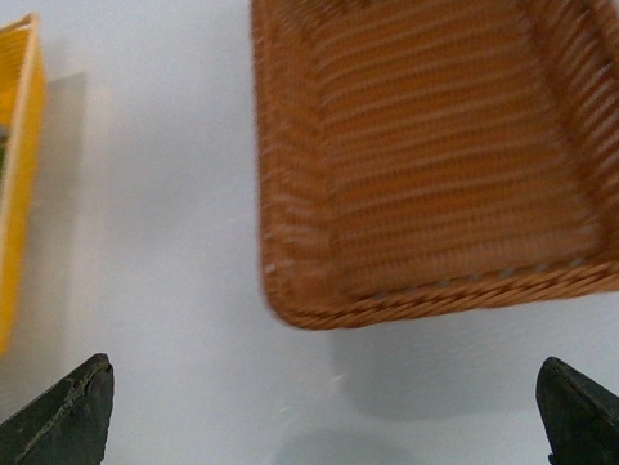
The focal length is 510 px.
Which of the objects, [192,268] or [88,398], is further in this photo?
[192,268]

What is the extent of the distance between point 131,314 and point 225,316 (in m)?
0.095

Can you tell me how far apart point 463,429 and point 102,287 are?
0.328 metres

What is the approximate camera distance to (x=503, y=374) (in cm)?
31.9

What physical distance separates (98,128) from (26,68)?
0.288ft

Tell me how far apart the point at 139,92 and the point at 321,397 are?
1.236 ft

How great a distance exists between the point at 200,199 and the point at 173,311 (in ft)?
0.340

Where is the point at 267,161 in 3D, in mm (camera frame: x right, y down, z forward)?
(-28, -46, 337)

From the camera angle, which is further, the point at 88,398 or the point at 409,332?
the point at 409,332

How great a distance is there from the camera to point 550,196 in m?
0.345

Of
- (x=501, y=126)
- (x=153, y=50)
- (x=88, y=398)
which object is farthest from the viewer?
(x=153, y=50)

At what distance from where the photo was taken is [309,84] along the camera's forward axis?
424 millimetres

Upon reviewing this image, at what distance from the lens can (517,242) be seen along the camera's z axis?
340mm

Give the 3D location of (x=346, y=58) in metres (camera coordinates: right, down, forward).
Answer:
(0.031, -0.145, 0.438)

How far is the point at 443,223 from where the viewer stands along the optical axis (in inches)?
14.18

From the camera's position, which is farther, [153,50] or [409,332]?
[153,50]

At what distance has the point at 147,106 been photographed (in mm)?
530

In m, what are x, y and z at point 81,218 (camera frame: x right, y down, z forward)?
(-0.228, -0.014, 0.501)

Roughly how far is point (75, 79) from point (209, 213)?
0.277 meters

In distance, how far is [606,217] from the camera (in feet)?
1.071

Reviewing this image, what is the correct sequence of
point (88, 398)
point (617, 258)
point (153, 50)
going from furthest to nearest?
point (153, 50), point (617, 258), point (88, 398)

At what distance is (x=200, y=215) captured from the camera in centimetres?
45.2

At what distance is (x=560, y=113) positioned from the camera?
364 mm
